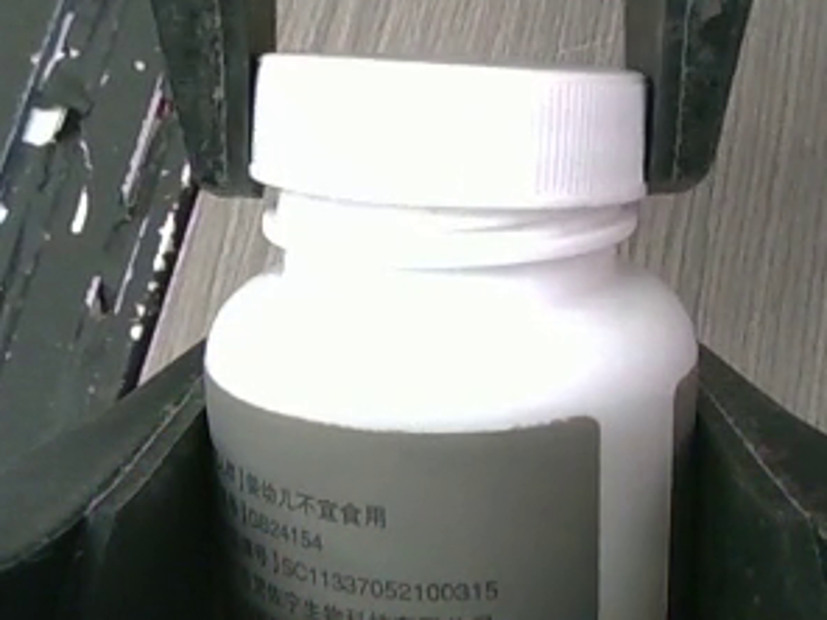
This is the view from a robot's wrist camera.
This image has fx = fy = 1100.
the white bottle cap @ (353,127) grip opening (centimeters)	1.2
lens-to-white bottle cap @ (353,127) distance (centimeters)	9.4
